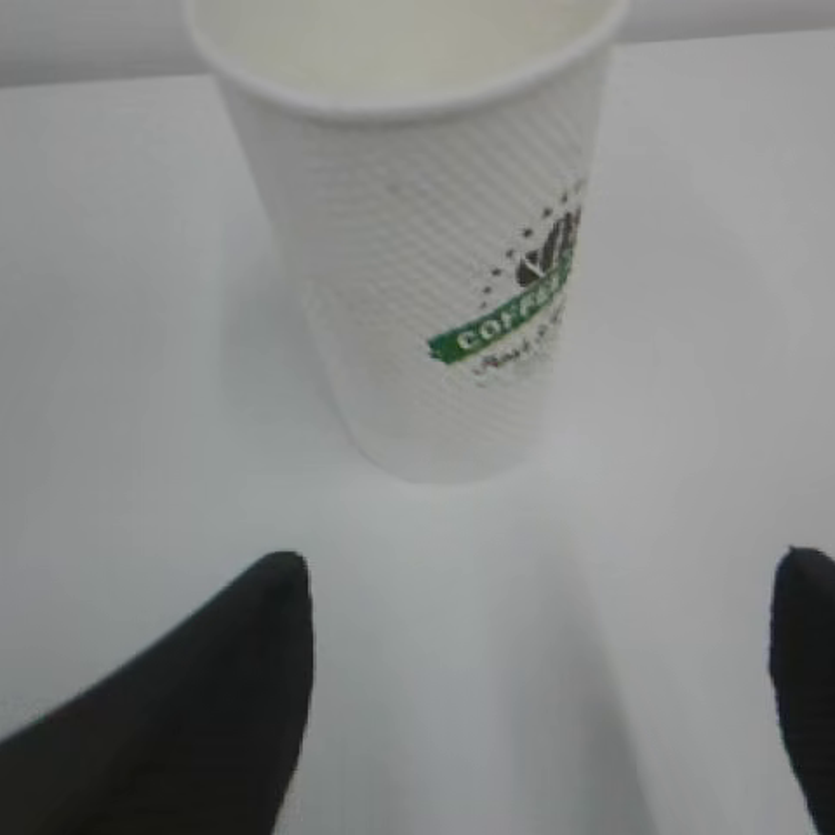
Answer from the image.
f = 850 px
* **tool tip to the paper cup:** 0.072 m
